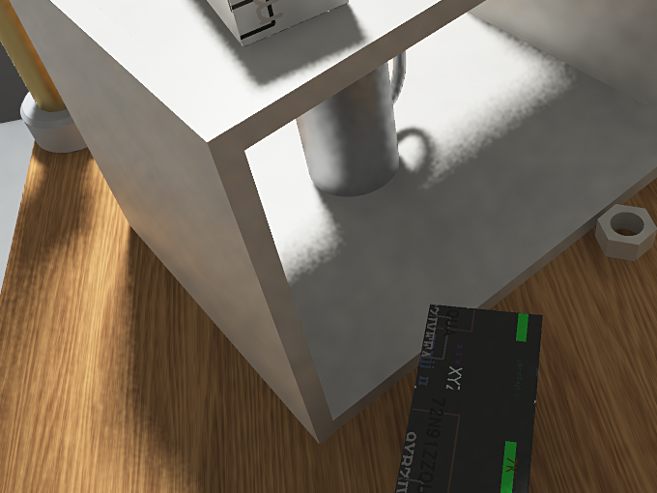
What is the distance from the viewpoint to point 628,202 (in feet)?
1.742

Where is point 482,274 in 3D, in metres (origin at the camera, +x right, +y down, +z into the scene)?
(0.099, 0.018, 0.496)

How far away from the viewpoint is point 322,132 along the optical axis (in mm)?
517

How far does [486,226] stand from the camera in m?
0.521

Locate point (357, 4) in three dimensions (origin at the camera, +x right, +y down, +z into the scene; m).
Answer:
(0.012, -0.098, 0.313)

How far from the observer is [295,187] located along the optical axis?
1.886 ft

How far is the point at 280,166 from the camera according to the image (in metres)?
0.592

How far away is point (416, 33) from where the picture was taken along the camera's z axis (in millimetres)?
308

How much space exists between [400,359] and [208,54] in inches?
9.14

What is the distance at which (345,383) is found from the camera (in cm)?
46.0

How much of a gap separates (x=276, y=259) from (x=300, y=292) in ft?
0.591

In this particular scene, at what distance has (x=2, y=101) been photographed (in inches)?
87.39

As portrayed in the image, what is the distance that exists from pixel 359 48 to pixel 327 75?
1.7 centimetres

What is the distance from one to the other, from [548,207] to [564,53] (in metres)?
0.159

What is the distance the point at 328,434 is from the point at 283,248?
143 millimetres

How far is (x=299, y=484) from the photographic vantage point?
1.431 feet

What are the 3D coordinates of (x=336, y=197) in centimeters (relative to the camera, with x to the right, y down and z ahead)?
(0.6, -3.5, 56.1)
